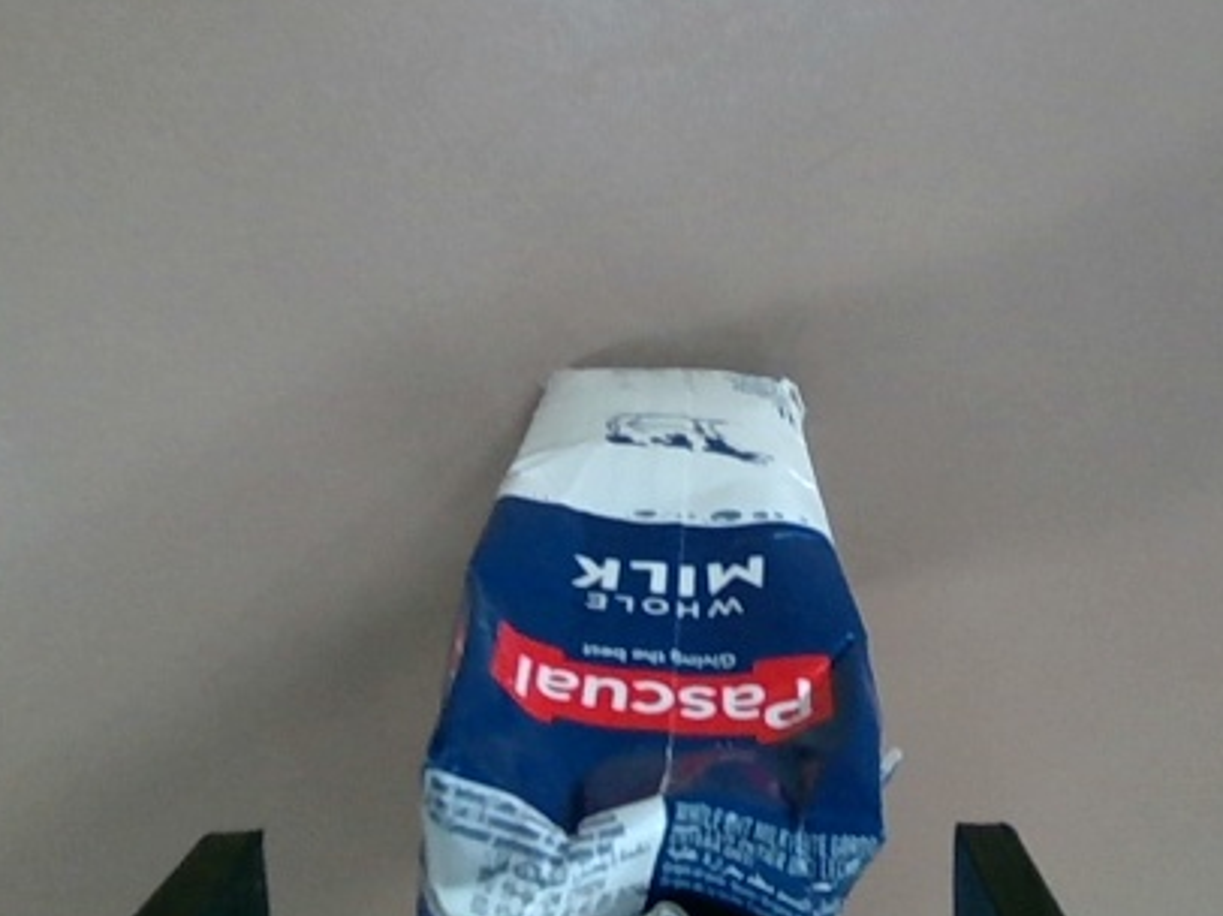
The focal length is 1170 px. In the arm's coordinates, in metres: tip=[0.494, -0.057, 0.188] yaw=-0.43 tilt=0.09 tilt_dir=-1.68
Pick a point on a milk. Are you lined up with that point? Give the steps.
Milk: pixel (652, 751)
Spot straight below the gripper: (610, 847)
Error right in the picture ≈ 0.007 m
Error up in the picture ≈ 0.010 m
Picture right, in the arm's axes = (cos(yaw), sin(yaw)) = (cos(-0.43), sin(-0.43)) = (0.909, -0.417)
Picture up, in the arm's axes = (-sin(yaw), cos(yaw)) = (0.417, 0.909)
Move = error right × picture right + error up × picture up = 0.007 × (0.909, -0.417) + 0.010 × (0.417, 0.909) = (0.011, 0.006) m
Goal = tip + move = (0.494, -0.057) + (0.011, 0.006) = (0.505, -0.051) m
Length of the move = √(0.011² + 0.006²) = 0.013 m
Lined up (within 0.02 m)? 0.013 < 0.02, so yes
